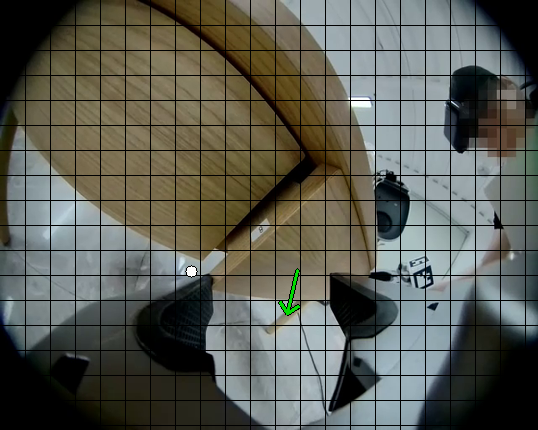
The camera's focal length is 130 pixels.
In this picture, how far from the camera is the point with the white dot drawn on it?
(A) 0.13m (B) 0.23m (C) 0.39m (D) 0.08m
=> (C) 0.39m
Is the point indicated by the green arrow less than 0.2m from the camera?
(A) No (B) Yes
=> (A) No
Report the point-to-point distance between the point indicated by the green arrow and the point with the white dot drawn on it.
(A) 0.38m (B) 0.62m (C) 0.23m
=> (A) 0.38m
